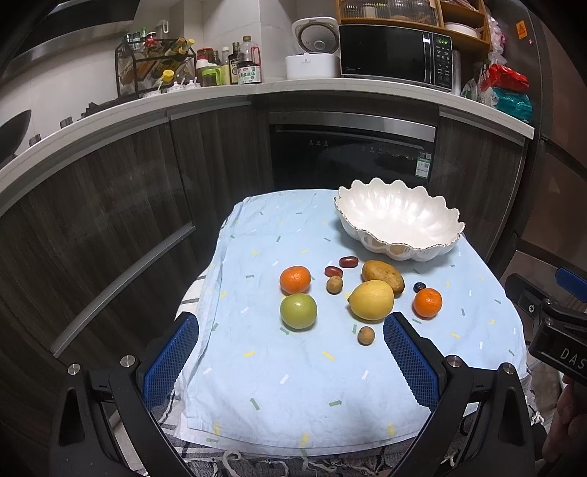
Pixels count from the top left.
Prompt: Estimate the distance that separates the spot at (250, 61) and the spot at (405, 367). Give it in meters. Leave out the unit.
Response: 1.013

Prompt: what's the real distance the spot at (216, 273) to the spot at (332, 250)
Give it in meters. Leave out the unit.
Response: 0.216

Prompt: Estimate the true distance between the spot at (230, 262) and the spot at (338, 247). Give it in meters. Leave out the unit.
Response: 0.203

